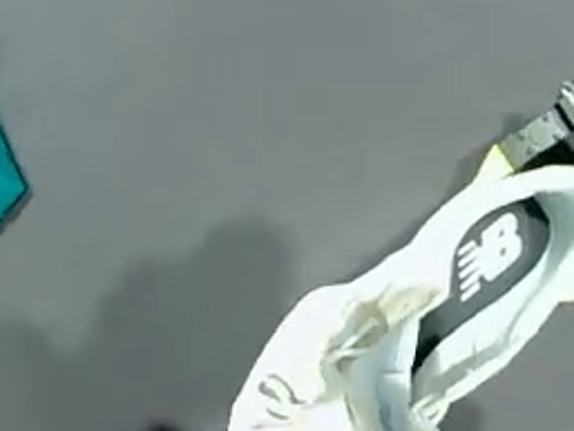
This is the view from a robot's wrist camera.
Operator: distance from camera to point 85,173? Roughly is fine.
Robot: 15 inches
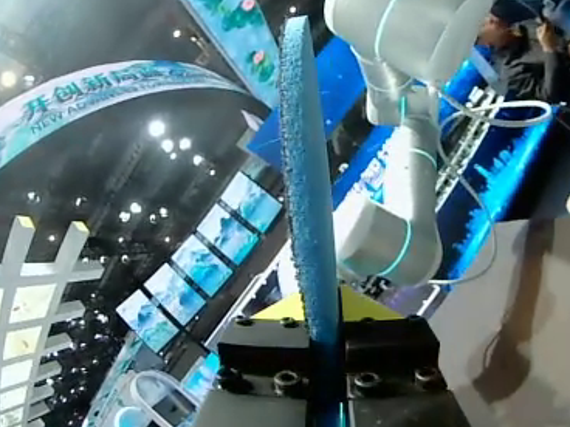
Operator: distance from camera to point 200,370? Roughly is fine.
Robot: 226 inches
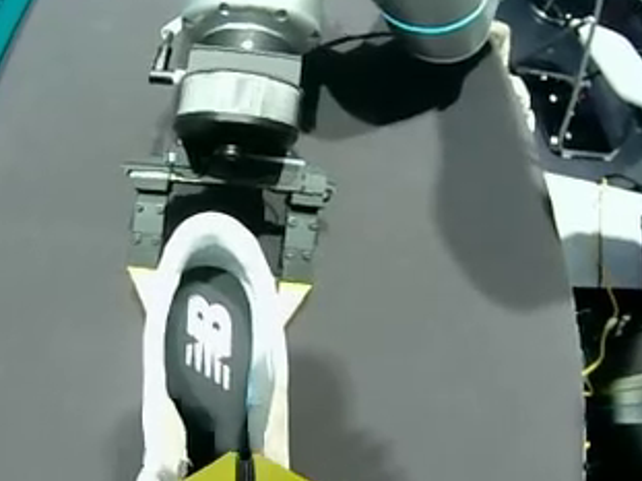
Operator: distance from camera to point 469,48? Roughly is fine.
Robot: 13 inches
